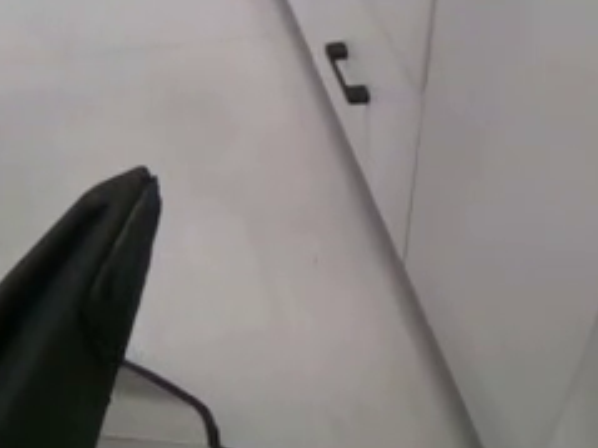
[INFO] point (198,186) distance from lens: 40.8 in.
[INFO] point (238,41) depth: 48.9 in.
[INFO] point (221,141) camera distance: 42.9 in.
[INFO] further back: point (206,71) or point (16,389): Point (206,71).
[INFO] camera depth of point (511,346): 23.5 in.
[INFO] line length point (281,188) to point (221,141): 5.0 in.
